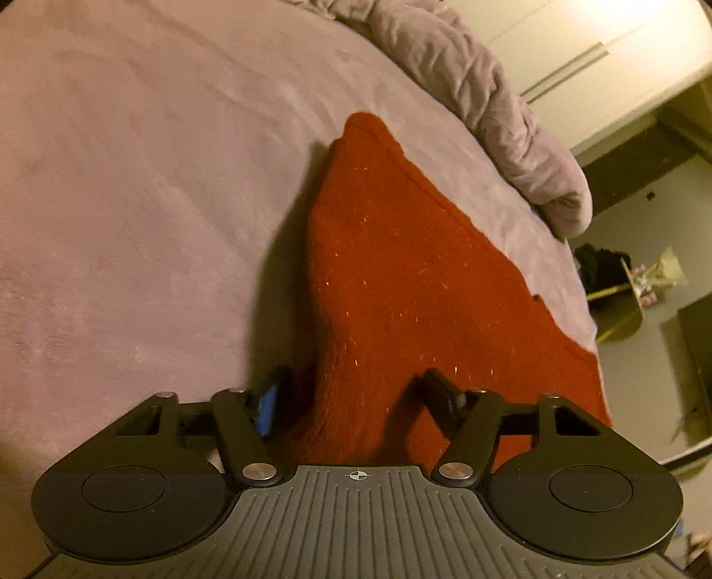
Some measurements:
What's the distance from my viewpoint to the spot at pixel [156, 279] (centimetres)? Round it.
I'd estimate 13 centimetres.

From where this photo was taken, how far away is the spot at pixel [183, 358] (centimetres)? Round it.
Estimated at 13 centimetres.

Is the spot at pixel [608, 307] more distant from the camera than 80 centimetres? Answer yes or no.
yes

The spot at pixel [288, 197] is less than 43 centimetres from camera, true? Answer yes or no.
yes

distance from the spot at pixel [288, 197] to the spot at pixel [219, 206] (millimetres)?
It's about 53 millimetres.

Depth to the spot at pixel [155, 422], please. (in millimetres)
Its depth is about 80 millimetres.

